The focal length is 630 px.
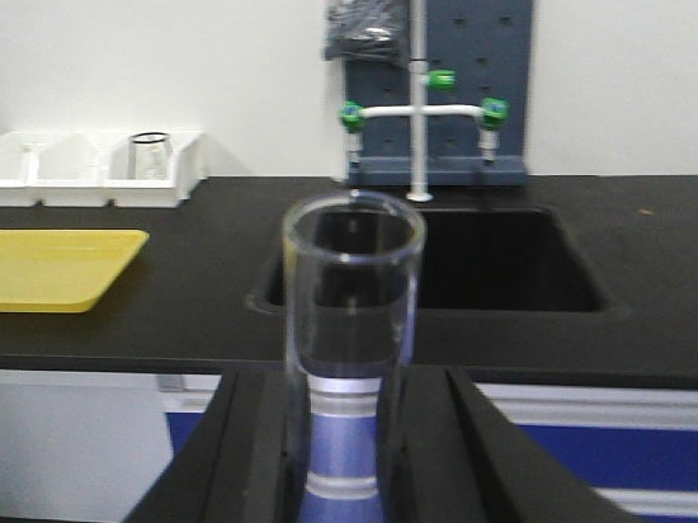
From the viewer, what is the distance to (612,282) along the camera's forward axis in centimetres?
97.5

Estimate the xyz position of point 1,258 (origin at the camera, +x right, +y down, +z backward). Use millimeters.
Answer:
(-612, -6, -1103)

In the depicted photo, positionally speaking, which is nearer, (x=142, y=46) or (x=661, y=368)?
(x=661, y=368)

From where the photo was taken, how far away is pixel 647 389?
30.96 inches

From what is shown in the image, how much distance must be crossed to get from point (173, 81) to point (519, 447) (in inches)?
56.83

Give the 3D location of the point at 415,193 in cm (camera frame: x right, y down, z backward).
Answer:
(14.1, -14.4, -132.1)

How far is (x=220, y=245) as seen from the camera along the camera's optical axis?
3.715ft

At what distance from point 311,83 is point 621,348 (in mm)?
879

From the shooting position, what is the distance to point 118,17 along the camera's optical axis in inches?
53.15

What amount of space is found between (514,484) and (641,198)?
1330 millimetres

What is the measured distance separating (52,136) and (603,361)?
128.6cm

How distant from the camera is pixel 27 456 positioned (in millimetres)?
1357

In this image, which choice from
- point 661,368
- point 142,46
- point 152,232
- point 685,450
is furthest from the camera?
point 142,46

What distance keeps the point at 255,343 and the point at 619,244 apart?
25.81 inches

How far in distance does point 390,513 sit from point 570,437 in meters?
0.822

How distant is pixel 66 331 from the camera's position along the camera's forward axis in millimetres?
882

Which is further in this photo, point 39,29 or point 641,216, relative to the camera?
point 39,29

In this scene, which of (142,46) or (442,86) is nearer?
(442,86)

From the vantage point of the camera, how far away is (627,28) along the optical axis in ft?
4.213

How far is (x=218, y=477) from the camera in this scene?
0.305 ft

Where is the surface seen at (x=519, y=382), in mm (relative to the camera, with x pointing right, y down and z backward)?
(214, 152, -796)

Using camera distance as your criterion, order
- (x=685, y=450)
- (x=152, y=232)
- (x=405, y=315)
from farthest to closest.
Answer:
(x=152, y=232) → (x=685, y=450) → (x=405, y=315)

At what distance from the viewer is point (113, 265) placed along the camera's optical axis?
1003 mm
